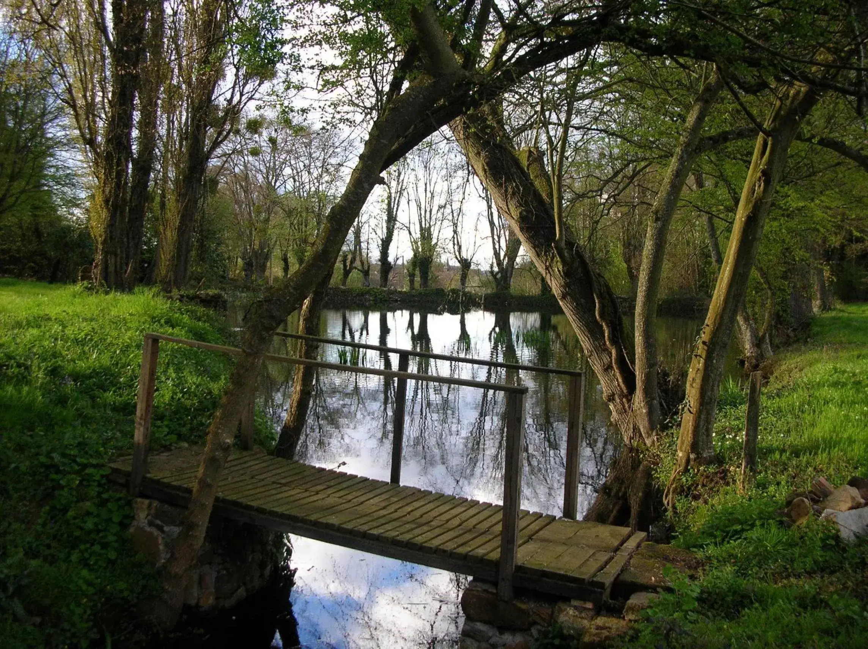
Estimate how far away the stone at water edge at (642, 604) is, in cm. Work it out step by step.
Endpoints: (651, 592), (626, 619)
Actual size ≈ 20.3 cm
Apparent size = √((651 − 626)² + (619 − 592)²) = 37 px
Focal length ≈ 700 px
Depth = focal length × actual size ÷ apparent size = 700 × 20.3 ÷ 37 = 384.1 cm
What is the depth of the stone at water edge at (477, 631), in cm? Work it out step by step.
Endpoints: (462, 625), (497, 635)
Actual size ≈ 21.7 cm
Apparent size = √((497 − 462)² + (635 − 625)²) = 36 px
Depth = focal length × actual size ÷ apparent size = 700 × 21.7 ÷ 36 = 421.9 cm
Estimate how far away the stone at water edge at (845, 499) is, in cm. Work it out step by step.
Endpoints: (821, 504), (860, 494)
Actual size ≈ 26.6 cm
Apparent size = √((860 − 821)² + (504 − 494)²) = 40 px
Depth = focal length × actual size ÷ apparent size = 700 × 26.6 ÷ 40 = 465.5 cm
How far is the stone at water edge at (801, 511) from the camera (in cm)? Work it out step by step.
Endpoints: (808, 500), (790, 521)
Actual size ≈ 18.9 cm
Apparent size = √((808 − 790)² + (521 − 500)²) = 28 px
Depth = focal length × actual size ÷ apparent size = 700 × 18.9 ÷ 28 = 472.5 cm
